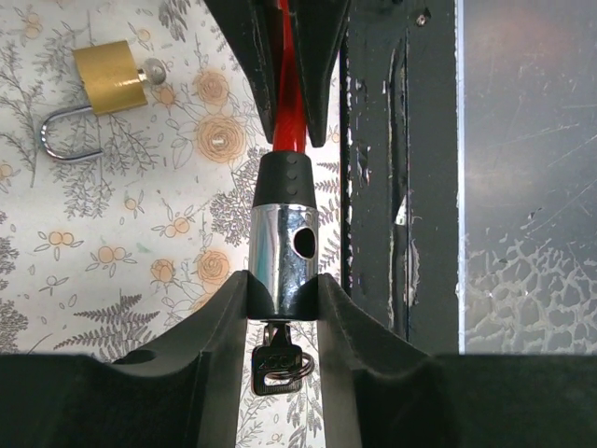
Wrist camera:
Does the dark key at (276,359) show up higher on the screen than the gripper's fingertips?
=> no
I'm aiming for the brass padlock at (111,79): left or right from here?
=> left
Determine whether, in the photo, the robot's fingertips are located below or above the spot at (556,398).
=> above
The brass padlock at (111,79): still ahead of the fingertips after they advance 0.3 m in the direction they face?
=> no
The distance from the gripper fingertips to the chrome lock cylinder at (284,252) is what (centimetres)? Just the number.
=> 1.9
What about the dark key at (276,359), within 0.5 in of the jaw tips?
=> no
